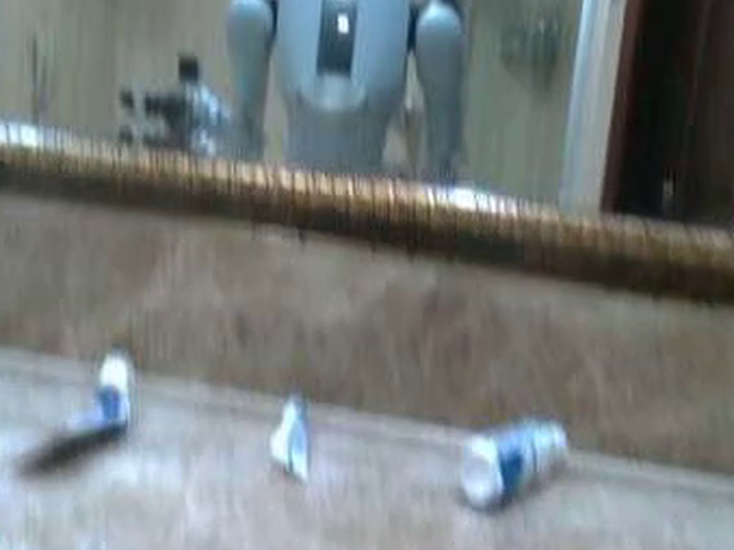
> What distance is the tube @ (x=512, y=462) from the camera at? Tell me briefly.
The camera sees the tube @ (x=512, y=462) at a depth of 56.0cm.
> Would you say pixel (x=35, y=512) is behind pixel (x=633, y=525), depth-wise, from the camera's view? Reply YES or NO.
NO
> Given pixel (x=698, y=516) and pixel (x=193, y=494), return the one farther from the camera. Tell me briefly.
Of pixel (x=698, y=516) and pixel (x=193, y=494), the more remote from the camera is pixel (x=698, y=516).
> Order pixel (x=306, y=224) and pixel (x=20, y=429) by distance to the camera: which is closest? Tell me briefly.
In the depth comparison of pixel (x=306, y=224) and pixel (x=20, y=429), the closer one is pixel (x=20, y=429).
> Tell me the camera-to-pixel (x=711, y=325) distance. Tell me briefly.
Pixel (x=711, y=325) lies at roughly 66.6cm from the camera.
